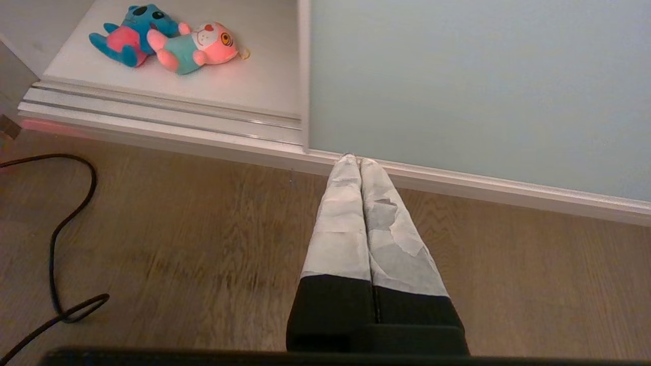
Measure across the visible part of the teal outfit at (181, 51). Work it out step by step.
Real size ≈ 7.7 cm
Edges: (178, 37), (187, 72)
Size in pixels = √((187 - 178)² + (72 - 37)²) = 36 px
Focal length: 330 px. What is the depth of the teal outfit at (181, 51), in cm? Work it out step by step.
Distance = focal length × real size / size in pixels = 330 × 7.7 / 36 = 70.6 cm
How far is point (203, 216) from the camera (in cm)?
71.5
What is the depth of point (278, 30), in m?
0.856
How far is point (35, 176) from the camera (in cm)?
72.8
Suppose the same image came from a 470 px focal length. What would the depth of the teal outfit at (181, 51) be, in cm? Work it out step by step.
Distance = focal length × real size / size in pixels = 470 × 7.7 / 36 = 100.5 cm
